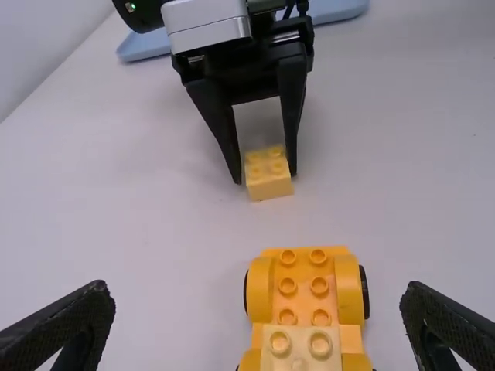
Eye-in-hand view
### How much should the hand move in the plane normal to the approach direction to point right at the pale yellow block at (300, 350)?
1.8 centimeters to the right, 4.0 centimeters down

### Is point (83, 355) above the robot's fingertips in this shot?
no

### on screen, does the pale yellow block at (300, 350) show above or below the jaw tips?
below

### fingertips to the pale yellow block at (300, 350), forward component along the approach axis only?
about 1.0 centimeters

